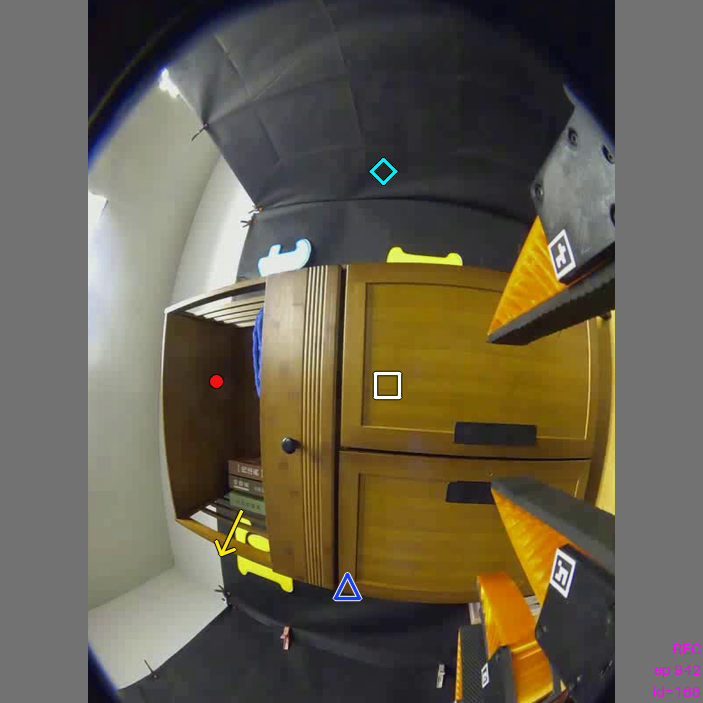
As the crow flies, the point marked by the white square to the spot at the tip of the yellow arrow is 119.5 cm.
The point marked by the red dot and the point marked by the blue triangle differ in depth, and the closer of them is the point marked by the blue triangle.
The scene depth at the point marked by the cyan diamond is 97.0 cm.
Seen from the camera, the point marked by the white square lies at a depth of 39.5 cm.
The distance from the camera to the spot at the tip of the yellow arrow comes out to 88.4 cm.
